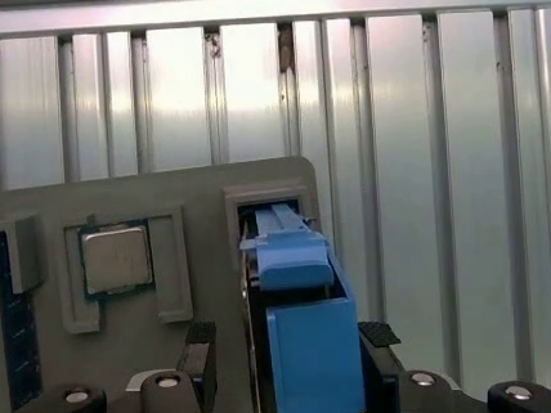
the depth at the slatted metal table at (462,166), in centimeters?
28.1 cm

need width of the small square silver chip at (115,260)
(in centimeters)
3.2 cm

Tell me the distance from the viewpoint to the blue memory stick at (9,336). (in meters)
0.242 m

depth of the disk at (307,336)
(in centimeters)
11.7 cm

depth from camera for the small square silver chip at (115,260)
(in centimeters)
25.7 cm

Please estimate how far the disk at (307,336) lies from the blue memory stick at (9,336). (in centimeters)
18.5 cm

